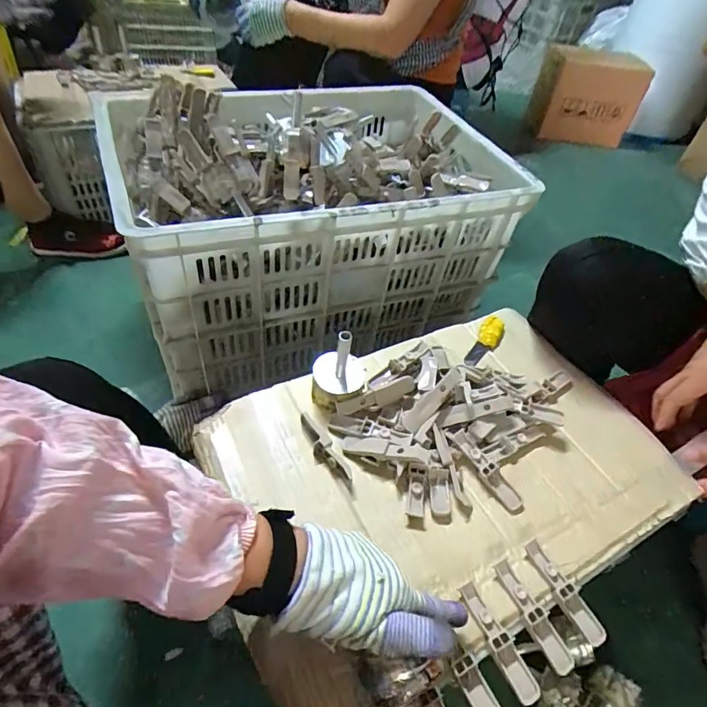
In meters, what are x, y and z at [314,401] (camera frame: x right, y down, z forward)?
(-0.048, 0.058, 0.551)

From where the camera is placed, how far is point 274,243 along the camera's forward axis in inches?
25.30

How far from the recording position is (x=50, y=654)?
0.395 metres

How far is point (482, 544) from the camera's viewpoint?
459 millimetres

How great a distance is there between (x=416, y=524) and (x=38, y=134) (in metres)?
1.131

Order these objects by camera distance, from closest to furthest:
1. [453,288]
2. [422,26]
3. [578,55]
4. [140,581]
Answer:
[140,581]
[453,288]
[422,26]
[578,55]

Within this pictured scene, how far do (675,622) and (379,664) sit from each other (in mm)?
650

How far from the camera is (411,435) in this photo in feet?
1.658

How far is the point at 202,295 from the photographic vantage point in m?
0.676

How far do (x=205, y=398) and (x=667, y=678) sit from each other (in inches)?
33.15

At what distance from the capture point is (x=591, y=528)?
0.483m

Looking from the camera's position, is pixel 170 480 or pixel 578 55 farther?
pixel 578 55

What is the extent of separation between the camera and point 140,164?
0.629 m

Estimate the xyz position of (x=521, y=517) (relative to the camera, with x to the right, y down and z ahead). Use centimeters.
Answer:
(17.9, 17.5, 48.1)

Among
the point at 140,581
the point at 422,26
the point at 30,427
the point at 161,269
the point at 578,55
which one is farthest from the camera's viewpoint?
the point at 578,55

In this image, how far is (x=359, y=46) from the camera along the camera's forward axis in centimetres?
102.5

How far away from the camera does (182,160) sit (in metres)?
0.640

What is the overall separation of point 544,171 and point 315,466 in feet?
5.739

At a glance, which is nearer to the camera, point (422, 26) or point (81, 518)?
point (81, 518)

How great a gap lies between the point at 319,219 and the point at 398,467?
0.367 m

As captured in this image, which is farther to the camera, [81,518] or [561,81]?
[561,81]

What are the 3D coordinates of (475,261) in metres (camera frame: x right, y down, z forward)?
(0.232, -0.174, 0.856)

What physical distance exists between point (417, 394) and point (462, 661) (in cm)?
28.4
